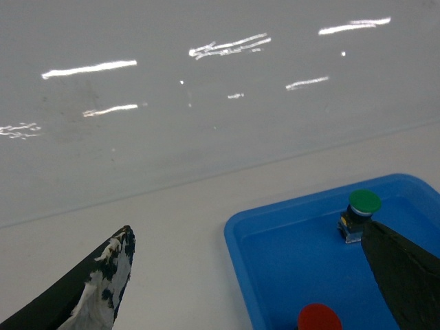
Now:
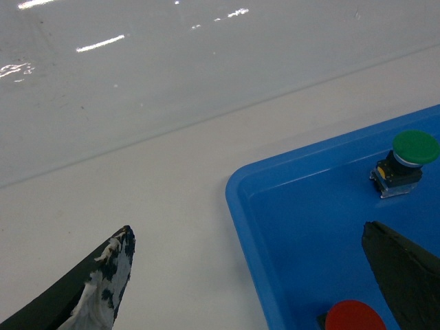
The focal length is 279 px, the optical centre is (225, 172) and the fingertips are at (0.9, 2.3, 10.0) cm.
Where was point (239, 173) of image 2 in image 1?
[235, 218]
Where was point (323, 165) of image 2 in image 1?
[301, 216]
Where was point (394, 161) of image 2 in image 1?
[352, 212]
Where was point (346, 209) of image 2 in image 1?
[318, 250]
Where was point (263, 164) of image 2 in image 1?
[255, 211]
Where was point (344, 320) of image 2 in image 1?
[311, 318]
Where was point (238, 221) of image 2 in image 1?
[234, 255]
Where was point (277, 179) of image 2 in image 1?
[265, 224]
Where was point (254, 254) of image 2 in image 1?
[246, 278]
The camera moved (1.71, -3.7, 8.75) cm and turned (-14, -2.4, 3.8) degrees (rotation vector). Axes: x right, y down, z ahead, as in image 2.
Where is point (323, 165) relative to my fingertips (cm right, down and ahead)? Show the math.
Match in image 1: (301, 216)
Lens distortion: small
Without the rotation = (301, 216) rotated by (14, 2.4, -3.8) degrees = (314, 142)
Disparity in y = 142 - 165 = -23 px
Pixels from centre = 142 - 172 = -30 px
Depth = (focal length * move down - pixels from centre * move ahead) / disparity = (279 * (-3.7) - (-30) * 8.75) / (-23) = (-1032.3 - (-262.5)) / (-23) = -769.8 / (-23) = 33.5 cm
Right of the camera = (x - centre x) * depth / focal length = (323 - 225) * 33.5 / 279 = 11.8 cm
Down from the camera = (y - centre y) * depth / focal length = (165 - 172) * 33.5 / 279 = -0.8 cm
From the fingertips = (right, down, depth) - fingertips = (11.8, -0.8, 33.5) - (0.9, 2.3, 10.0) = (10.9, -3.1, 23.5) cm
Would closing now pinch that exact spot? no
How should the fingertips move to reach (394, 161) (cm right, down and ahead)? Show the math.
Match in image 1: (352, 212)
Lens distortion: small
Without the rotation = (352, 212) rotated by (14, 2.4, -3.8) degrees = (366, 135)
Disparity in x = 366 - 394 = -28 px
Pixels from centre = 366 - 225 = 141 px
Depth = (focal length * move right - pixels from centre * move ahead) / disparity = (279 * 1.71 - 141 * 8.75) / (-28) = (477.09 - 1233.75) / (-28) = -756.66 / (-28) = 27.0 cm
Right of the camera = (x - centre x) * depth / focal length = (394 - 225) * 27.0 / 279 = 16.4 cm
Down from the camera = (y - centre y) * depth / focal length = (161 - 172) * 27.0 / 279 = -1.1 cm
From the fingertips = (right, down, depth) - fingertips = (16.4, -1.1, 27.0) - (0.9, 2.3, 10.0) = (15.5, -3.4, 17.0) cm
Would closing now pinch that exact spot? no
